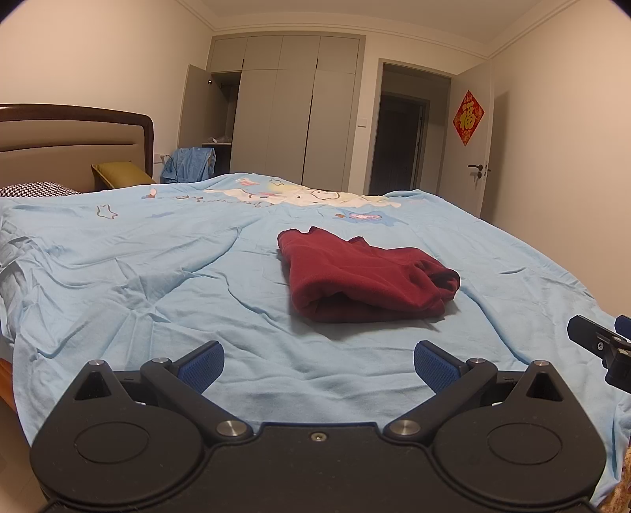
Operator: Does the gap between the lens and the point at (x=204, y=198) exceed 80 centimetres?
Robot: yep
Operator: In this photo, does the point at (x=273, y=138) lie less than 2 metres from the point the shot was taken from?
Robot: nope
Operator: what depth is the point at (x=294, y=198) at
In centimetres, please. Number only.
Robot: 138.0
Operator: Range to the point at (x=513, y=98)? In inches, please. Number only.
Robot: 77.6
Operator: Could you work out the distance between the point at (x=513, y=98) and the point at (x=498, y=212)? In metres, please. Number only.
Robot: 1.164
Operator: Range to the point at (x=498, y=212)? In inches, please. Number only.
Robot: 94.0
